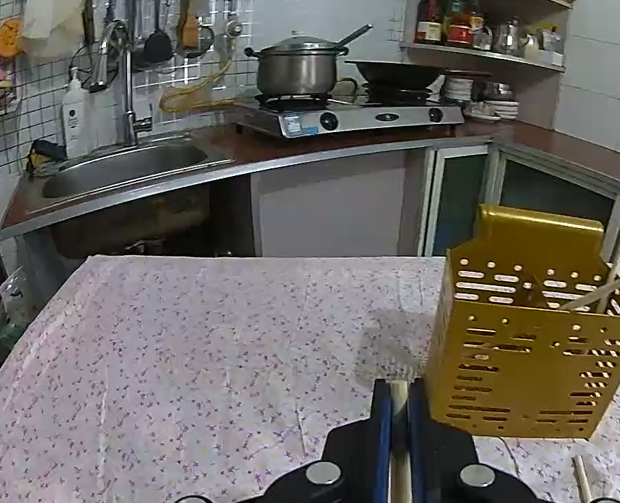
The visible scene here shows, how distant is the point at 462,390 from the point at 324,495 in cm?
24.5

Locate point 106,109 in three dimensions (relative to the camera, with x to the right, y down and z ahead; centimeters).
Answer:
(-66.9, -45.7, 119.5)

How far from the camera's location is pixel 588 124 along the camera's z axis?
1.531 metres

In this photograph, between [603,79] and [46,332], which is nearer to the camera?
[46,332]

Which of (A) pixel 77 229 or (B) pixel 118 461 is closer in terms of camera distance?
(B) pixel 118 461

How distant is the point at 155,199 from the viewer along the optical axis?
38.11 inches

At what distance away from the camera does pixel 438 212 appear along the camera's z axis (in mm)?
1436

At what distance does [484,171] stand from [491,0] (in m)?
0.912

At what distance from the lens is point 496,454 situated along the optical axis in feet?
0.901

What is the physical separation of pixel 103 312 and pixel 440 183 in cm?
117.5

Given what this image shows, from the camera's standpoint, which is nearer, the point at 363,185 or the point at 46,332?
the point at 46,332

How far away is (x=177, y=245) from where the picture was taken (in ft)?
4.101

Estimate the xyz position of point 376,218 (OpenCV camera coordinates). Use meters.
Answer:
(0.213, -0.108, 1.362)

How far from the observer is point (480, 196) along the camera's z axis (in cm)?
151.1

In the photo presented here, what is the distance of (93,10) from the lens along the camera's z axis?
41.16 inches

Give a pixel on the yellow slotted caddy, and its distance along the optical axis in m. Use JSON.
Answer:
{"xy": [536, 363], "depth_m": 0.258}

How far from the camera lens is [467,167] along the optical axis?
1.407 m

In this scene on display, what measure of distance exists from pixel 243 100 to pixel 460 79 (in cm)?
104.1
